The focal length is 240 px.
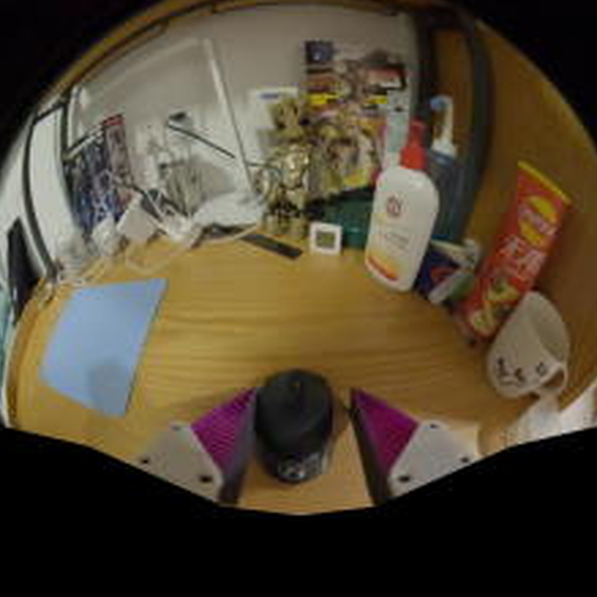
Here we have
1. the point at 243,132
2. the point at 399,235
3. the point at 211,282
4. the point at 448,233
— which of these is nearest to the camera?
the point at 399,235

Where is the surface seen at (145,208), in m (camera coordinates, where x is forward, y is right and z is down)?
(0.338, -0.273, -0.160)

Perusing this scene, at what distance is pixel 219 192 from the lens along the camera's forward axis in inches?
18.80

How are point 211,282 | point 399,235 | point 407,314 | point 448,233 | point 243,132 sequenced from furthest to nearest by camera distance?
1. point 243,132
2. point 448,233
3. point 211,282
4. point 407,314
5. point 399,235

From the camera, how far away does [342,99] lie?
28.9 cm

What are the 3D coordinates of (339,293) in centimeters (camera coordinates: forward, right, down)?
(28.6, 4.9, -0.7)

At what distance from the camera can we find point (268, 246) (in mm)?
354

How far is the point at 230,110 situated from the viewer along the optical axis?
0.294 metres

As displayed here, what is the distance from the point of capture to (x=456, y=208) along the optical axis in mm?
300

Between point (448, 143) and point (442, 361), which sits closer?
point (442, 361)

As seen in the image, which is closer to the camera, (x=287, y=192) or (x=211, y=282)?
(x=211, y=282)

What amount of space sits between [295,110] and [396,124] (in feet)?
0.616

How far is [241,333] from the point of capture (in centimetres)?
24.8

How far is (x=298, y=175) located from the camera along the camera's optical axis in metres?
0.339

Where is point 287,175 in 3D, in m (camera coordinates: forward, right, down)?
(0.341, -0.017, -0.193)

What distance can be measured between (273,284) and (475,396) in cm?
27.3

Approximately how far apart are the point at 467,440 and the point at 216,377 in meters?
0.255

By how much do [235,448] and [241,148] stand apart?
1.431 feet

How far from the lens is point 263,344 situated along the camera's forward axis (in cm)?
23.9

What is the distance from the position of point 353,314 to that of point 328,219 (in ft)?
0.560

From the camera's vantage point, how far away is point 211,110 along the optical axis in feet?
1.110

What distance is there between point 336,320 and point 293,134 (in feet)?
0.926

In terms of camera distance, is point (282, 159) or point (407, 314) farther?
point (282, 159)
